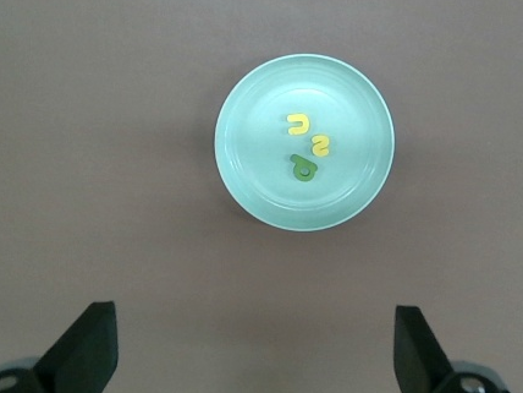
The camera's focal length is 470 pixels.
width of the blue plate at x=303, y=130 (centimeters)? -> approx. 19.8 centimetres
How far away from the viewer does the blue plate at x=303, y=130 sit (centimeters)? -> approx. 53.8 centimetres
